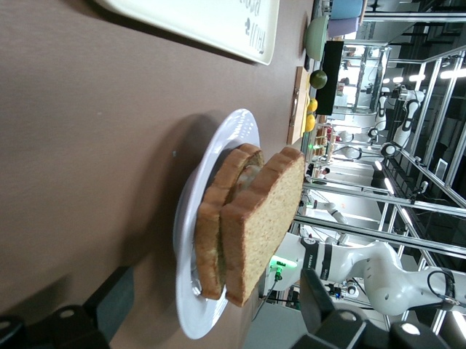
How far ahead, along the approach direction, is the plate at pixel <199, 313> from the gripper fingers? around 3.1 inches
what's the side-to-side gap from the fingers to the plate at pixel <199, 313> 0.8 inches left
